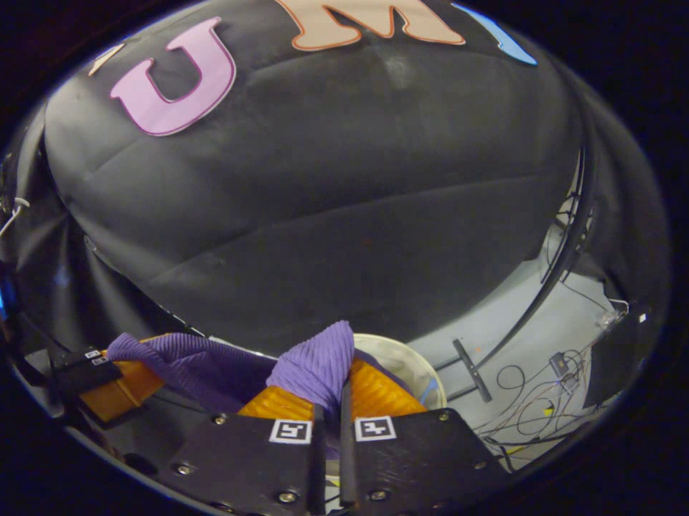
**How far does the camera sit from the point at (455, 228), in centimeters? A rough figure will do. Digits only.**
49

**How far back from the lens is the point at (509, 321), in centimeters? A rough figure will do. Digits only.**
82

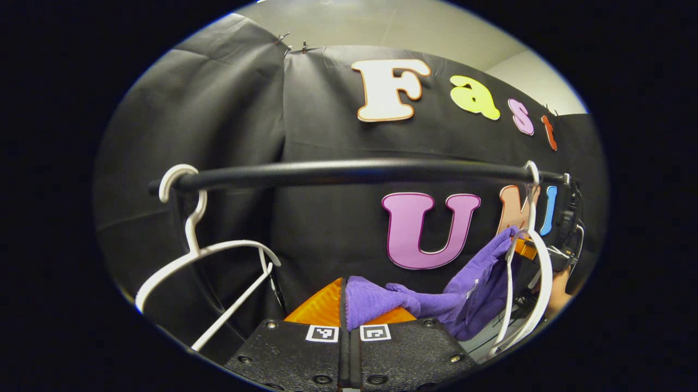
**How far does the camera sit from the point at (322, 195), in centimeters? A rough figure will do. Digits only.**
45

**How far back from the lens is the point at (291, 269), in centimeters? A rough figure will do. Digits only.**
45

